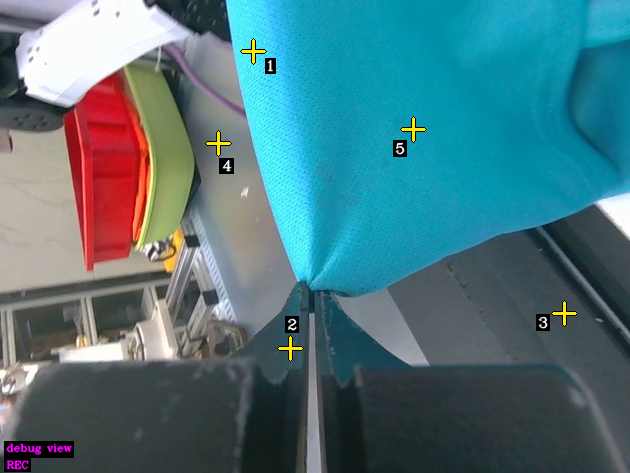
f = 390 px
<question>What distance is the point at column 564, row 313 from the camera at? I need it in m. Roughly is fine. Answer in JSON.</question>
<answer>{"answer_m": 0.23}</answer>
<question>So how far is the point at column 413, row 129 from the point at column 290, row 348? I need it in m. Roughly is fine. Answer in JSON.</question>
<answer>{"answer_m": 0.11}</answer>
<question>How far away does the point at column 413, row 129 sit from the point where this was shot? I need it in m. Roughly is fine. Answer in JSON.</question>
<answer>{"answer_m": 0.16}</answer>
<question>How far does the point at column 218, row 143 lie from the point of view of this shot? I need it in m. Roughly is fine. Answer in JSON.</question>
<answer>{"answer_m": 0.62}</answer>
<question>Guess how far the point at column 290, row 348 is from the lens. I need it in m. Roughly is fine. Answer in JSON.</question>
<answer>{"answer_m": 0.08}</answer>
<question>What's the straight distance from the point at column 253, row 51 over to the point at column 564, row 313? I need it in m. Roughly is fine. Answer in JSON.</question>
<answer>{"answer_m": 0.23}</answer>
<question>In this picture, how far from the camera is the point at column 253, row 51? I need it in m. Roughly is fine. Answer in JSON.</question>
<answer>{"answer_m": 0.13}</answer>
